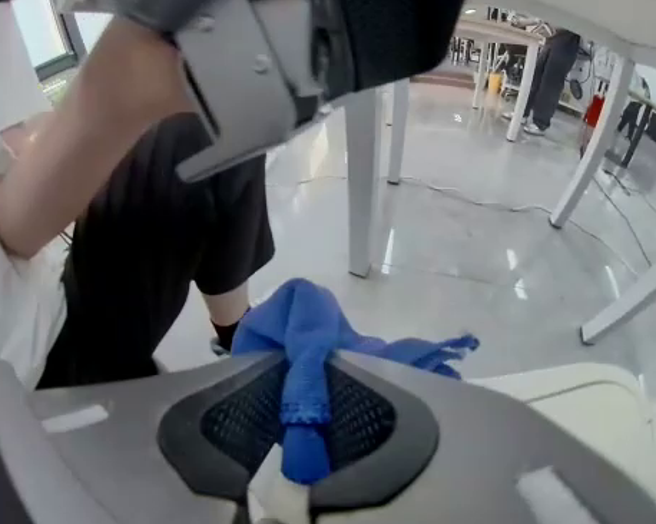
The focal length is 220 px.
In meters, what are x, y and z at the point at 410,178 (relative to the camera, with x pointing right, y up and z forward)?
(0.369, 0.363, 0.892)

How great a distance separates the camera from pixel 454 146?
3.530ft

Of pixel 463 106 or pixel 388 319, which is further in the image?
pixel 463 106

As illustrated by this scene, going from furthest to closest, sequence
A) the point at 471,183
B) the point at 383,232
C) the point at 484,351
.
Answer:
the point at 471,183 → the point at 383,232 → the point at 484,351

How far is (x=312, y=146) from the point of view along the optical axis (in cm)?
117.4

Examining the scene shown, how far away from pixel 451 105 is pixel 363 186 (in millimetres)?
2152

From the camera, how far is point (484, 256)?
2.023ft

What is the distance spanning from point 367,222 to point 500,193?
2.592 ft

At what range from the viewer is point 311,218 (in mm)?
785

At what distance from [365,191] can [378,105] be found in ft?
0.490

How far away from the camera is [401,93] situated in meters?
0.587

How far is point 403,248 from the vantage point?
0.666 metres

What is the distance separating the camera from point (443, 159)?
98.4 cm

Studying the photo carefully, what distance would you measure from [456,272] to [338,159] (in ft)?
2.592

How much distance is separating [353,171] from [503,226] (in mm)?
684

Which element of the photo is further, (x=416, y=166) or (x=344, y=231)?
(x=416, y=166)

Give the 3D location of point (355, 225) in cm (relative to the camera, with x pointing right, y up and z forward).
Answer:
(6.1, 7.8, 45.9)

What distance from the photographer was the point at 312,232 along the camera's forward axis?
73.8 cm

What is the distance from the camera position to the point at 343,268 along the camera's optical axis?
0.639 metres

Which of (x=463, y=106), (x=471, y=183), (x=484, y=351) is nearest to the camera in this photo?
(x=484, y=351)

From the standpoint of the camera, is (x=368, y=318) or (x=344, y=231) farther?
(x=344, y=231)

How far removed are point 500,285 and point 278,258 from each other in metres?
0.679

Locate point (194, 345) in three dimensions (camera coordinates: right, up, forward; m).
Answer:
(-0.370, -0.244, 0.524)
